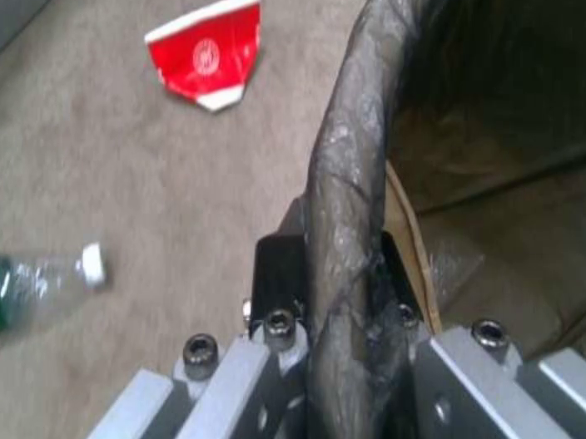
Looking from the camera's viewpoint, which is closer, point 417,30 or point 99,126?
point 417,30

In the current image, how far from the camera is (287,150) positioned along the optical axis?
0.55 metres

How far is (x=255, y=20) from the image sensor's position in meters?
0.56

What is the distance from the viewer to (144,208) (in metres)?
0.51

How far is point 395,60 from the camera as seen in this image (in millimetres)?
121

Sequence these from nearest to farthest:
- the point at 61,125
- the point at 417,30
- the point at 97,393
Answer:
the point at 417,30 < the point at 97,393 < the point at 61,125

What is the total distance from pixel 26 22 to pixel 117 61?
159 mm

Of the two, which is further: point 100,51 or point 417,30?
point 100,51

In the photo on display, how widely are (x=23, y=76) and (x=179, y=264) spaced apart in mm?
344

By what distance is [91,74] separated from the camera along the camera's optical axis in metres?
0.59

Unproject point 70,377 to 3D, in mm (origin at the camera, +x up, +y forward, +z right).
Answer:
(-126, 423, -237)

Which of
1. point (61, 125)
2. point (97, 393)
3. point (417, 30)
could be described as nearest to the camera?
point (417, 30)

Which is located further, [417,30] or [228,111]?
[228,111]

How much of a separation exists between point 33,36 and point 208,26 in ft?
0.98

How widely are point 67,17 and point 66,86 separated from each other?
0.385ft

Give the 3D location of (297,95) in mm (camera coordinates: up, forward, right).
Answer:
(135, 588, 7)

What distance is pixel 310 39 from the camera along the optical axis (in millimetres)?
641

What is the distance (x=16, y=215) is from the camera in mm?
493

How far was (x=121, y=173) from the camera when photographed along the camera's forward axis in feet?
1.72

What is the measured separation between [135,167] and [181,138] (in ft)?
0.22

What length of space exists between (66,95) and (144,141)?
5.51 inches

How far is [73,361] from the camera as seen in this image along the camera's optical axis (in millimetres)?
430

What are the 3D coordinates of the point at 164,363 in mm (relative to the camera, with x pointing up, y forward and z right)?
(-117, 435, -139)
